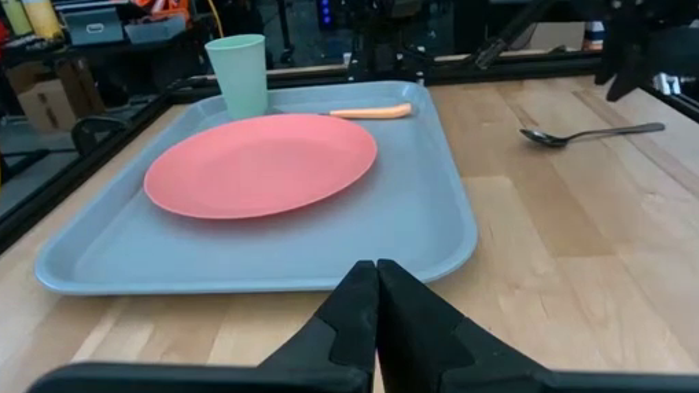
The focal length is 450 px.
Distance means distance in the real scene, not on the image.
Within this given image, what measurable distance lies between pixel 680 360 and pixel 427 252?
16.4 cm

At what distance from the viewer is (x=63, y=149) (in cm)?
284.0

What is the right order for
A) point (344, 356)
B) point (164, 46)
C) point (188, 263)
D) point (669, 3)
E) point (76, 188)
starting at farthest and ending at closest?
1. point (164, 46)
2. point (76, 188)
3. point (669, 3)
4. point (188, 263)
5. point (344, 356)

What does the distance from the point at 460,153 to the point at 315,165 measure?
0.162 m

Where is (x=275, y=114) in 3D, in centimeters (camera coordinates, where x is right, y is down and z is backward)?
(-10.8, -11.8, -64.2)

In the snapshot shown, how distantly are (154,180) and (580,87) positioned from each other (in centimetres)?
59.4

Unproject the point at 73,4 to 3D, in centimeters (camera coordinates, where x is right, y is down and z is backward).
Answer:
(-109.6, -76.0, -171.3)

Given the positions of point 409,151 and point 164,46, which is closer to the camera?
point 409,151

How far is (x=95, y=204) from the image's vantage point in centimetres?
41.6

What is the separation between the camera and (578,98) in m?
0.621

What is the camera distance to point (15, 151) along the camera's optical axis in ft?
9.415

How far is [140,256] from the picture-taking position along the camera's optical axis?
371 mm

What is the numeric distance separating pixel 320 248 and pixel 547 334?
176 mm

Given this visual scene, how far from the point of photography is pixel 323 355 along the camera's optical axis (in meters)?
0.061

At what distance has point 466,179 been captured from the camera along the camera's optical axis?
449 millimetres

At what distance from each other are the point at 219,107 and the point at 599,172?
512 mm

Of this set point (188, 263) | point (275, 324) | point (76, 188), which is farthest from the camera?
point (76, 188)

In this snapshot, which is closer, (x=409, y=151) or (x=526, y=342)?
(x=526, y=342)

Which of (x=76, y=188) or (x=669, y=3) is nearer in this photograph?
(x=669, y=3)

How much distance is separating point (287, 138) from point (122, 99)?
3.105m

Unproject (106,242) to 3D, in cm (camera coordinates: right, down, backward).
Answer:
(-22.1, 4.2, -39.3)

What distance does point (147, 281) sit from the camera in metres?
0.343

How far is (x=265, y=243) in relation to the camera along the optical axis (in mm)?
374
